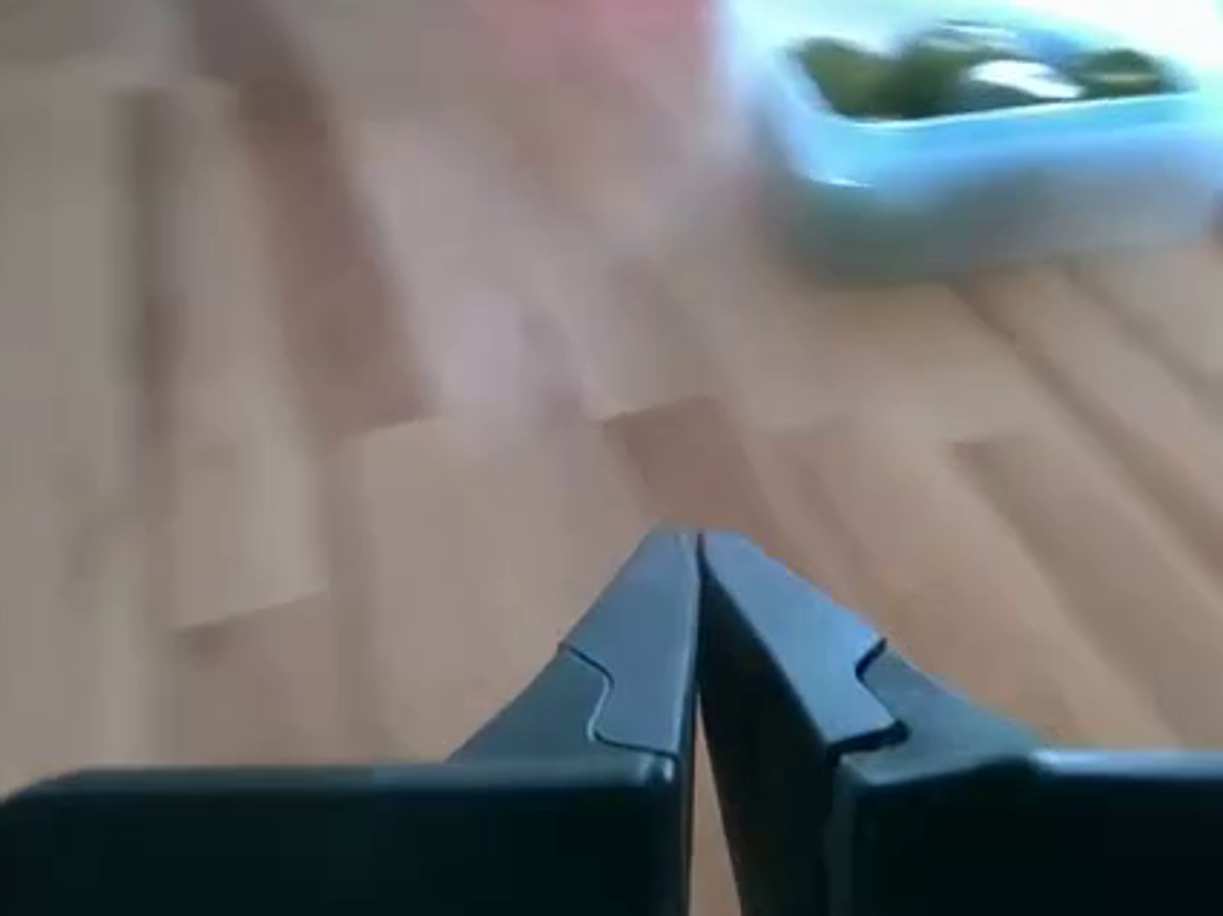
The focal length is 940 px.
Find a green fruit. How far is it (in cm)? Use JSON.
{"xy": [1115, 73], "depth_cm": 35.1}
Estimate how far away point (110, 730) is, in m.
0.214
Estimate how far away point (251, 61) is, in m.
0.424
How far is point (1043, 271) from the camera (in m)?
0.336
